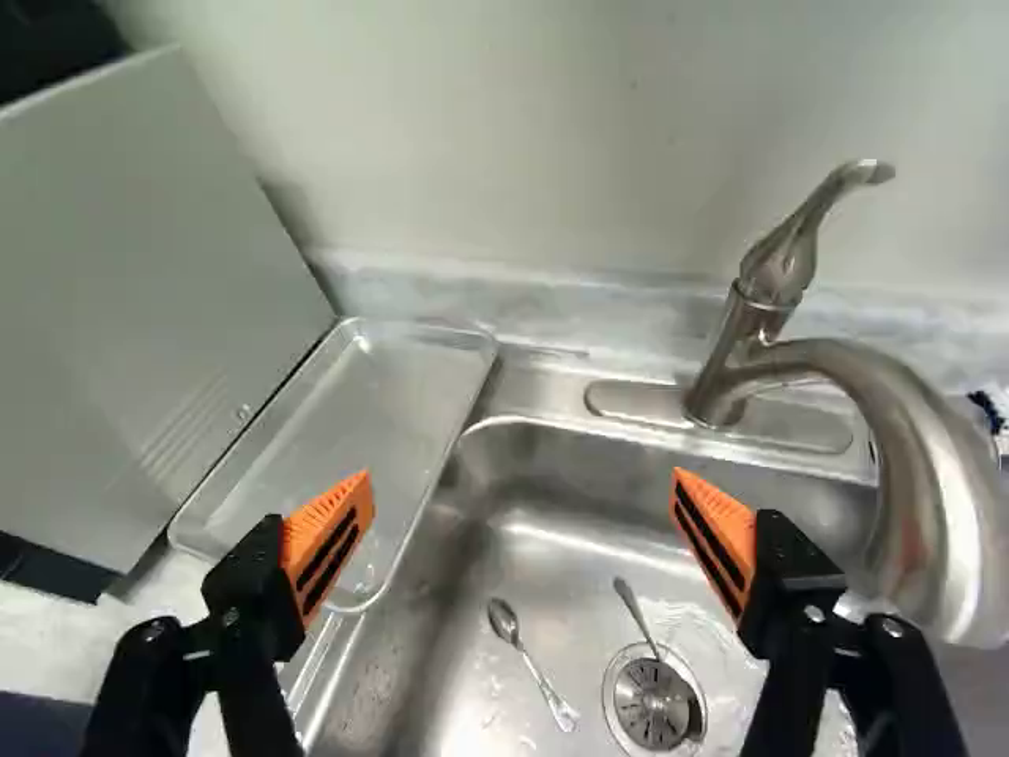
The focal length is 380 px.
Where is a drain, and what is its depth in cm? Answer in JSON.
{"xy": [653, 702], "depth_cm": 42.1}
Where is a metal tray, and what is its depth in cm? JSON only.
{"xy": [380, 401], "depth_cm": 44.9}
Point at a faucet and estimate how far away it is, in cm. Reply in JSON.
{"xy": [937, 551], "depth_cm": 13.9}
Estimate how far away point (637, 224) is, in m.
0.38
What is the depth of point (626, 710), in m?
0.42
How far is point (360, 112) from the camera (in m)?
0.36
